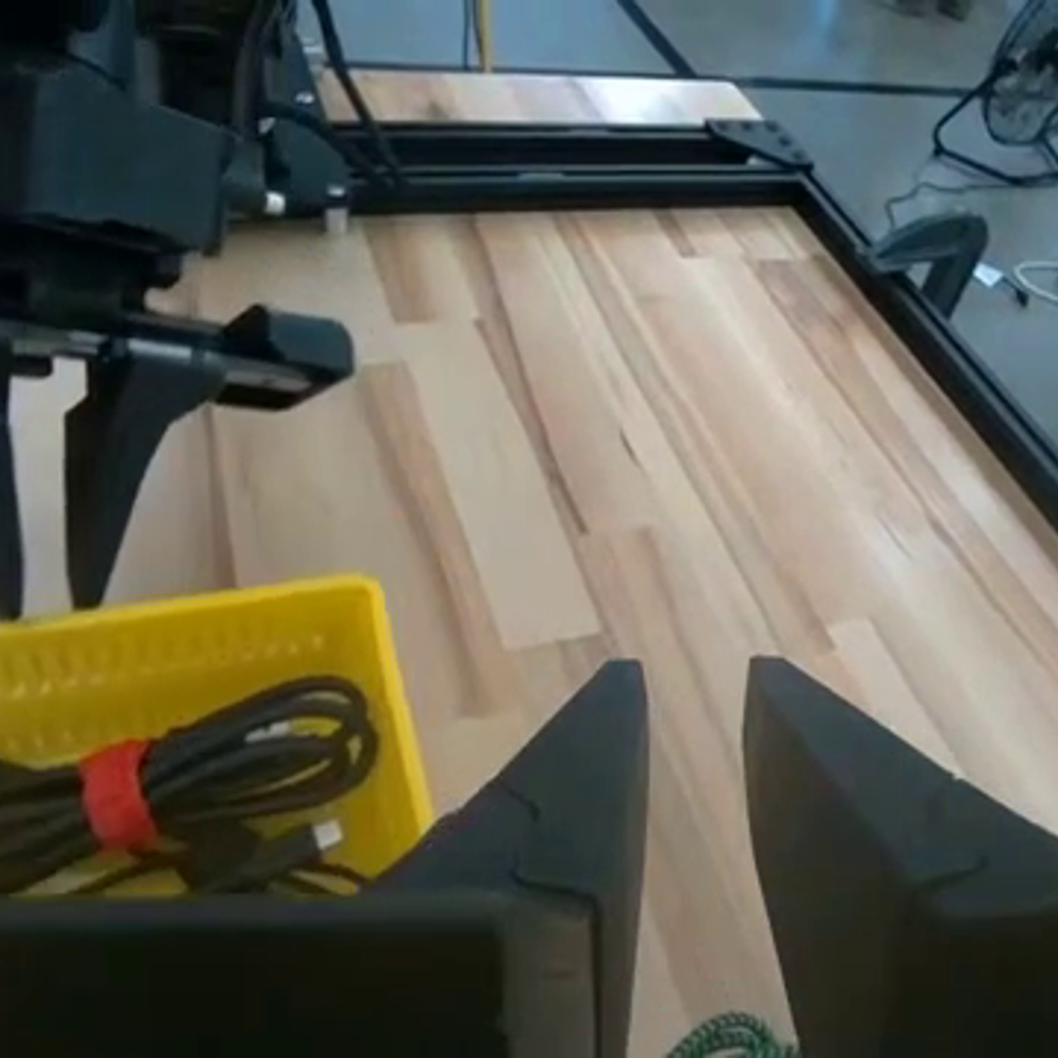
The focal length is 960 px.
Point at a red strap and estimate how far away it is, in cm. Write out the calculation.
Position in the image: (121, 818)
Endpoints: (113, 745), (123, 848)
Apparent size = sqrt((123 - 113)**2 + (848 - 745)**2) = 103 px
Actual size ~ 2.7 cm
Depth = focal length * actual size / apparent size = 960 * 2.7 / 103 = 25.2 cm
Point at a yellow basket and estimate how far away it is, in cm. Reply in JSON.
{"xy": [27, 692], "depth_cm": 27.5}
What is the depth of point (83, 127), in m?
0.225
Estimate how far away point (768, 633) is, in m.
0.403
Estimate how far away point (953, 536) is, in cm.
46.6
